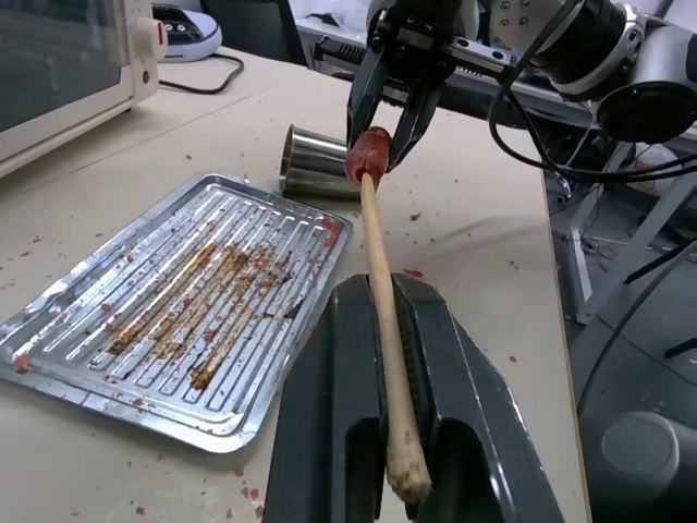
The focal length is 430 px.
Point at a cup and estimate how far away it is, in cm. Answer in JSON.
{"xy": [315, 162], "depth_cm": 37.1}
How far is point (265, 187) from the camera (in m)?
0.385
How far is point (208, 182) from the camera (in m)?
0.368
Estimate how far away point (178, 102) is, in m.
0.518
